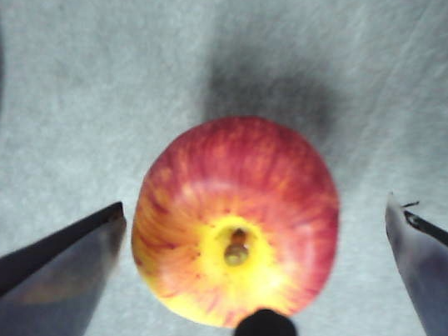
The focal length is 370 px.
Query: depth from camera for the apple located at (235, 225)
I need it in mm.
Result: 112 millimetres
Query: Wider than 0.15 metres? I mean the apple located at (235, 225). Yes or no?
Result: no
